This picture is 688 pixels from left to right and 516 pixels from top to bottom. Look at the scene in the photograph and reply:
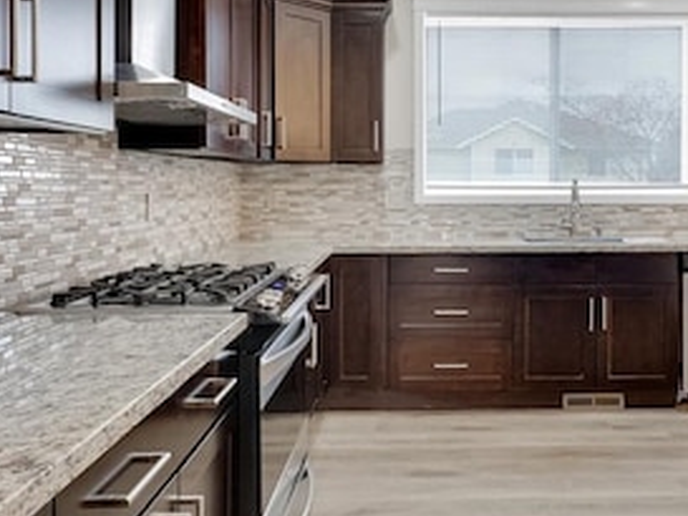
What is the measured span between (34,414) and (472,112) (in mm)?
4063

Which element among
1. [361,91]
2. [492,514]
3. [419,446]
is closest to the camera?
[492,514]

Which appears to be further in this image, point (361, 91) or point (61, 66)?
point (361, 91)

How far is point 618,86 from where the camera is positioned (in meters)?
4.80

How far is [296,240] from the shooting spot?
4615 millimetres

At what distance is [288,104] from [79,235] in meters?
1.90

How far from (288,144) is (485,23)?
5.00ft

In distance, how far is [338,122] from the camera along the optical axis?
4.50 m

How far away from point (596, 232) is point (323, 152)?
172cm

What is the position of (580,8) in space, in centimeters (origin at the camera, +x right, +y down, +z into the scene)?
(147, -154, 465)

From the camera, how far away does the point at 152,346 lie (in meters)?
1.65

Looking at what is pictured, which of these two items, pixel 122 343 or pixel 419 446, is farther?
pixel 419 446

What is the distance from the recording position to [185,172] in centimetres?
373

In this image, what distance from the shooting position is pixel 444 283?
14.1ft

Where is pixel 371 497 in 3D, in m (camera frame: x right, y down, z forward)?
(0.12, 0.91, 3.19)

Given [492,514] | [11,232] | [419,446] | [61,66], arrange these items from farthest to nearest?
[419,446] > [492,514] > [11,232] > [61,66]

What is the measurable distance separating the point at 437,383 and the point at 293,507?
1.98m

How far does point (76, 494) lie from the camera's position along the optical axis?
1139 millimetres

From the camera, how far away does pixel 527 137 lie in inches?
192

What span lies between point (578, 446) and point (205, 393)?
2457 mm

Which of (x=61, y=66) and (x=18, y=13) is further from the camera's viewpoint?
(x=61, y=66)

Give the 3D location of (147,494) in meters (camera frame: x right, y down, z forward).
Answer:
(-0.32, 0.38, 1.41)

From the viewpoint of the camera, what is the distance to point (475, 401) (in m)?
4.34
